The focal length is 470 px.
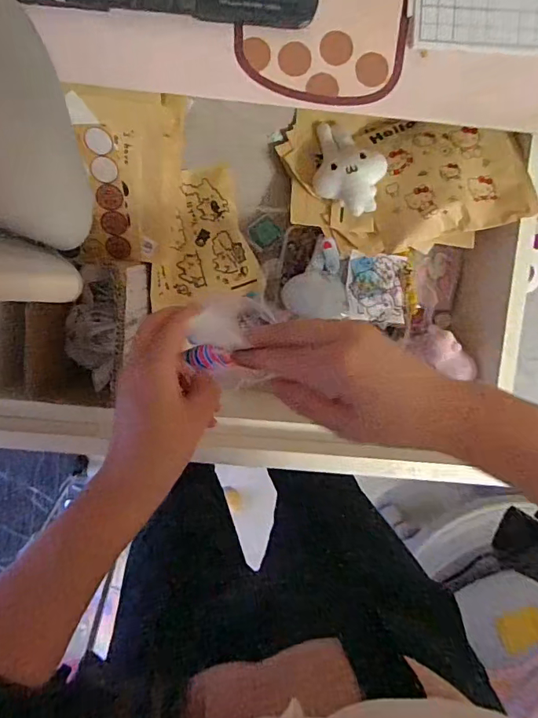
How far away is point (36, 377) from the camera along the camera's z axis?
0.441 m

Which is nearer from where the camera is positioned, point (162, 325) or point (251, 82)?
point (162, 325)

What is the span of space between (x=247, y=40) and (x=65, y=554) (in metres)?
0.389

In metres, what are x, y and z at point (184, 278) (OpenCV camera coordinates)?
(-0.097, -0.092, 0.507)

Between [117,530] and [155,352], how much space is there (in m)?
0.108

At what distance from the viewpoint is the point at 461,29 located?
360 millimetres

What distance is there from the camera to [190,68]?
13.60 inches

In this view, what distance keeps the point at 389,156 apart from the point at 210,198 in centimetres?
19.4

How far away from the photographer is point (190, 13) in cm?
33.0

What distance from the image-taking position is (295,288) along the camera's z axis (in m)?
0.505

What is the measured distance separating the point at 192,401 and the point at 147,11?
30.3 cm

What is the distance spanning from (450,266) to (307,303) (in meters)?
0.180

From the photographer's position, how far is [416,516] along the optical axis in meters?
1.239

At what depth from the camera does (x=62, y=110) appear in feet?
0.865

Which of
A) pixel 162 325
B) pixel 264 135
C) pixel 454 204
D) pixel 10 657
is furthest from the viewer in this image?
pixel 264 135

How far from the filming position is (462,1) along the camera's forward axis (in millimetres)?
356

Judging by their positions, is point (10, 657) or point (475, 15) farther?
point (475, 15)

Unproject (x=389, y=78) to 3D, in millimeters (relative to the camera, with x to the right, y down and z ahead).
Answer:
(98, -231, 368)

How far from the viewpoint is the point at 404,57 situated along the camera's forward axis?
36.6 centimetres

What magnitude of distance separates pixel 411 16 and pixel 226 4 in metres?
0.151

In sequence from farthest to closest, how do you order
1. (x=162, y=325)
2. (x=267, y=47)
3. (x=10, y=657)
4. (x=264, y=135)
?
(x=264, y=135) → (x=267, y=47) → (x=162, y=325) → (x=10, y=657)

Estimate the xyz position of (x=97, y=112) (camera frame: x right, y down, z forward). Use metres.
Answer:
(-0.148, -0.212, 0.362)

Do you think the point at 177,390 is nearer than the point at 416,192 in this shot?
Yes
